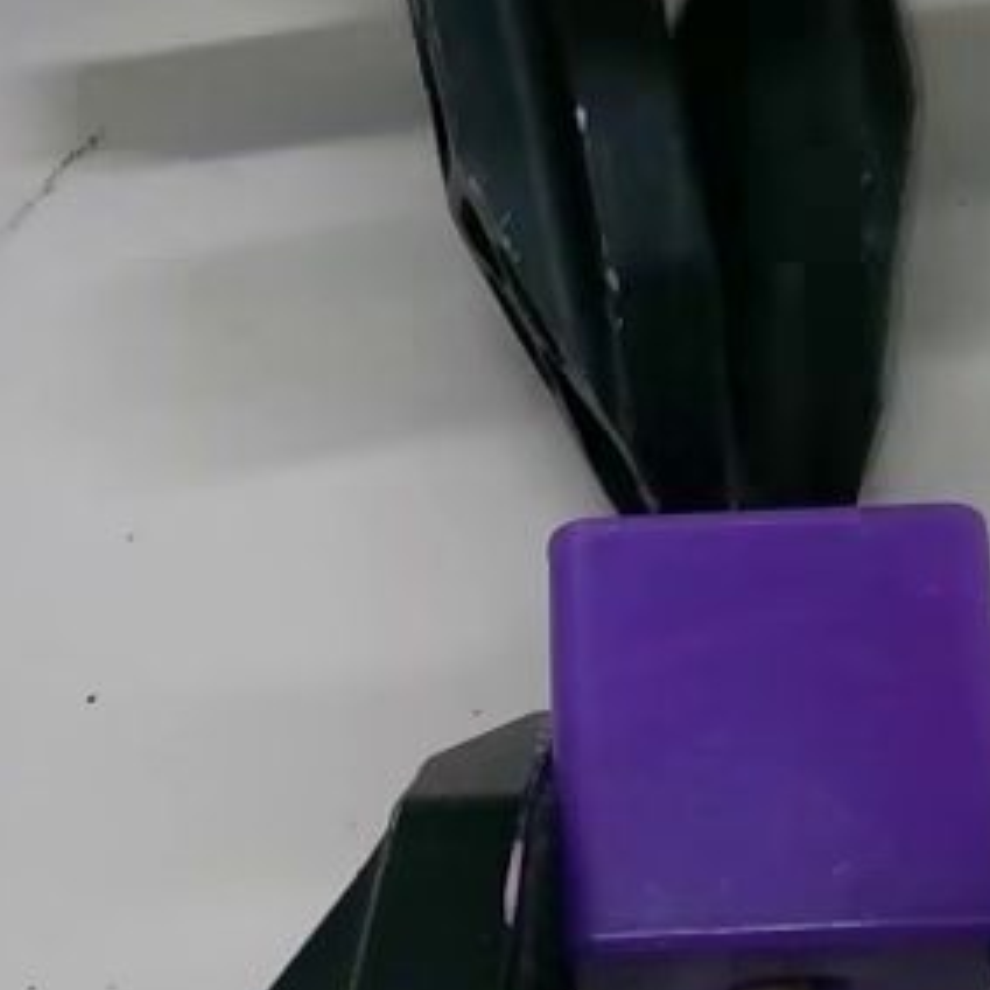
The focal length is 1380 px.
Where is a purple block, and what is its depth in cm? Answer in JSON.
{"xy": [785, 736], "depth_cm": 8.1}
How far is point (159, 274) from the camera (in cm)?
12.9
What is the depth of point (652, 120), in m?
0.10
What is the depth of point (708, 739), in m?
0.08
